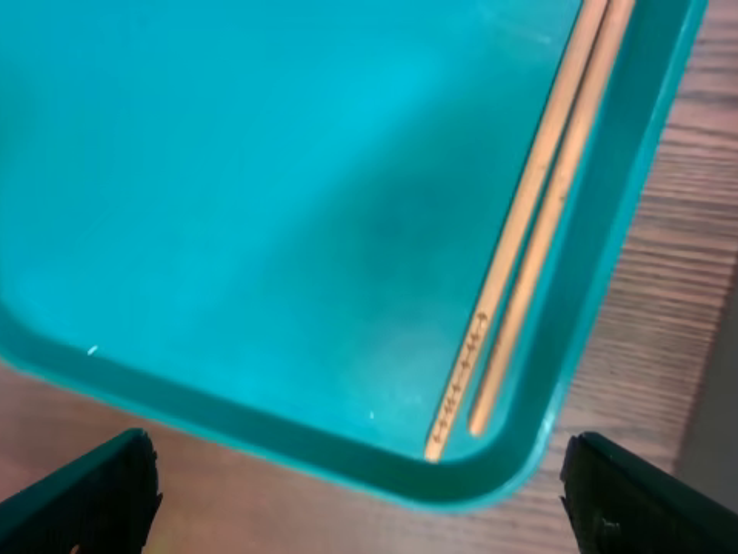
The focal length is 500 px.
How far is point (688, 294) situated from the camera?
179 mm

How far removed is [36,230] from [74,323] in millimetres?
51

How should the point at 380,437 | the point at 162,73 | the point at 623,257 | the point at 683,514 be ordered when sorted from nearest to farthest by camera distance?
the point at 683,514 < the point at 623,257 < the point at 162,73 < the point at 380,437

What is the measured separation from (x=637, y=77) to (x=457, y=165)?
0.06 m

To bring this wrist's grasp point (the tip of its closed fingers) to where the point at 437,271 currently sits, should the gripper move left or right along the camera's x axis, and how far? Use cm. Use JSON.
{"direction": "right", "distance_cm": 2.9}

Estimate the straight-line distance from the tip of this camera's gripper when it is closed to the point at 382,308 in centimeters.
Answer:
11.6

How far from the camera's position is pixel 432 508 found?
0.21 m

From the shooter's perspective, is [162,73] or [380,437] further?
[380,437]

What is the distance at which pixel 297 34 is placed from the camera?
0.602ft

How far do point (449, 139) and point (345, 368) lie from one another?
10.7cm

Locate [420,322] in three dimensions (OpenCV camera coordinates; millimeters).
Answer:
(21, 19, 206)

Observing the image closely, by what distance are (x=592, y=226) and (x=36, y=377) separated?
299mm

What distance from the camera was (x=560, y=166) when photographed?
172mm

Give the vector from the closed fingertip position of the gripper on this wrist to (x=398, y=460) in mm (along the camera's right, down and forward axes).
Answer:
(15, 48, 130)

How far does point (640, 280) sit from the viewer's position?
0.595ft

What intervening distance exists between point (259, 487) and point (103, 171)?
0.571 feet

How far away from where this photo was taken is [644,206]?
0.17 metres

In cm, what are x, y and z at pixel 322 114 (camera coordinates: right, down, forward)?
(-1.8, -6.2, 19.0)

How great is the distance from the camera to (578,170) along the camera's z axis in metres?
0.17

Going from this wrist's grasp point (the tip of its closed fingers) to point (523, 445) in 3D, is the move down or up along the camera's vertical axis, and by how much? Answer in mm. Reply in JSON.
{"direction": "down", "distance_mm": 33}

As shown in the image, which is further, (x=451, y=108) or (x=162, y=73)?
(x=162, y=73)

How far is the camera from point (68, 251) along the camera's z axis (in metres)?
0.24

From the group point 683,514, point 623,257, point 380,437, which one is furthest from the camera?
point 380,437

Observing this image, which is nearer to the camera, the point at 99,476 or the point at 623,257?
the point at 99,476

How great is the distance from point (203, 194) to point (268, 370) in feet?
0.28

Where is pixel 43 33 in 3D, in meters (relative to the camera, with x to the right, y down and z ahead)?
(-0.141, -0.105, 0.210)

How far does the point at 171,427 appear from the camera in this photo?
264mm
